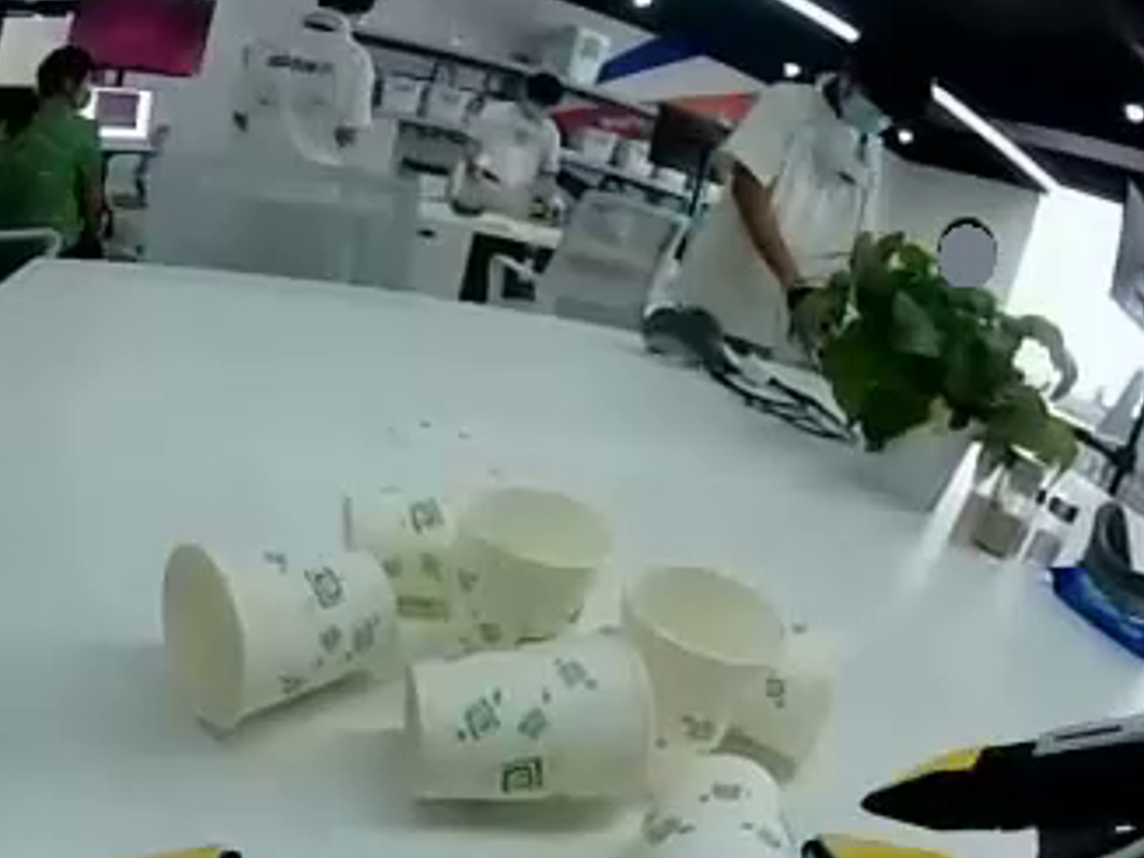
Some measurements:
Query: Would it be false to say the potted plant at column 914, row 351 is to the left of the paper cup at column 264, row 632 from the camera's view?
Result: yes
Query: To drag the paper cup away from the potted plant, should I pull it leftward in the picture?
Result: yes
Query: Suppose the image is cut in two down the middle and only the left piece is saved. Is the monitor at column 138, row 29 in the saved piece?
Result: yes
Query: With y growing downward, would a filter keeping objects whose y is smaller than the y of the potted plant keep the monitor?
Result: yes
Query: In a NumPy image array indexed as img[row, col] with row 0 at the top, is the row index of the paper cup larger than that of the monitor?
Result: yes
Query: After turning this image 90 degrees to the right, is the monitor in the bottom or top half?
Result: top
